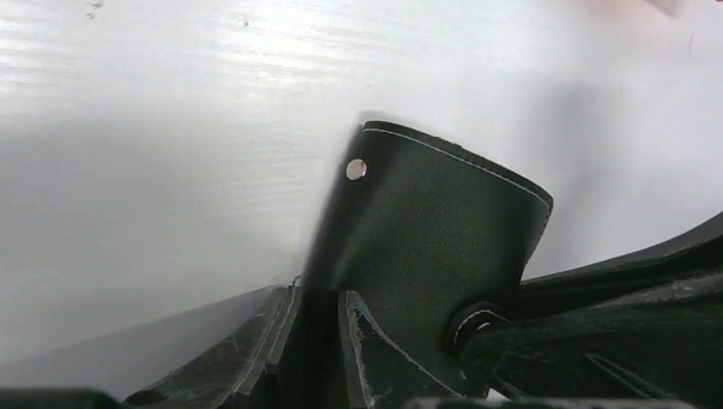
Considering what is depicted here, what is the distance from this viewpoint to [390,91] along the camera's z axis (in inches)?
6.71

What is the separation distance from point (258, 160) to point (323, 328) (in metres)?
0.051

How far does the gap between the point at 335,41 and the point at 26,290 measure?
4.05 inches

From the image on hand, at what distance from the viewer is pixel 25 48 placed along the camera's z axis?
10.2 centimetres

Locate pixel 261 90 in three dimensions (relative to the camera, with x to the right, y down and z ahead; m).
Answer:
(-0.027, -0.030, 0.139)

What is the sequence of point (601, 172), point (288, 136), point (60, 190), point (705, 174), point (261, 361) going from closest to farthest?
point (261, 361)
point (60, 190)
point (288, 136)
point (601, 172)
point (705, 174)

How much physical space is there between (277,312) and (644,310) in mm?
101

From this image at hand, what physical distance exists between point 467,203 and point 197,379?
0.109 meters

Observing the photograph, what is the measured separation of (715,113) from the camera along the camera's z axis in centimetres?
38.1

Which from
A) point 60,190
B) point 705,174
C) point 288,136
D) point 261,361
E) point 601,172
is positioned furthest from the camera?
point 705,174

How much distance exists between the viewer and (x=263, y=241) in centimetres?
14.4

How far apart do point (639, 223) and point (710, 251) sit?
156 millimetres

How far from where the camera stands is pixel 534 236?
18.4cm

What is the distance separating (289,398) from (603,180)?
0.737 feet

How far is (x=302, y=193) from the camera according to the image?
0.497ft

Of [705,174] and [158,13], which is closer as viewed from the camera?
[158,13]

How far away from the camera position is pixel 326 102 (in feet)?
0.505

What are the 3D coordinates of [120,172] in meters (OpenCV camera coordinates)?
(-0.055, -0.007, 0.117)

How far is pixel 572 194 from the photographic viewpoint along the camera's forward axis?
258 millimetres

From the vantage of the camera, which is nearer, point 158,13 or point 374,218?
point 158,13

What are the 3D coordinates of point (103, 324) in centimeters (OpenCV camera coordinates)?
(-6.0, 2.8, 11.7)

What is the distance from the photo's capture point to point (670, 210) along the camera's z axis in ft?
1.141

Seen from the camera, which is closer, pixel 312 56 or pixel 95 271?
pixel 95 271
